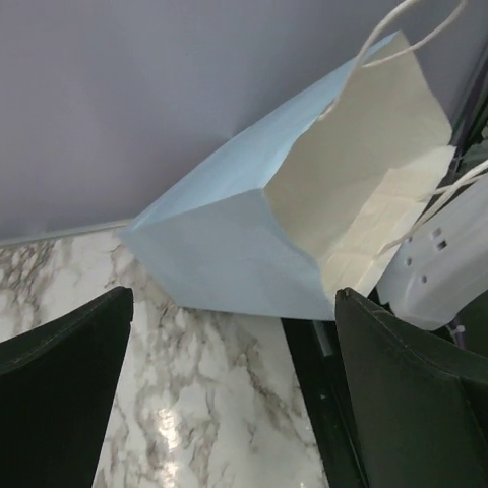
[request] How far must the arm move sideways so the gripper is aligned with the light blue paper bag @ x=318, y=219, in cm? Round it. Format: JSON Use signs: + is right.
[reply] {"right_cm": 7}
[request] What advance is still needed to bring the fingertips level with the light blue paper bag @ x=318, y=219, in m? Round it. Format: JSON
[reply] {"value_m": 0.18}
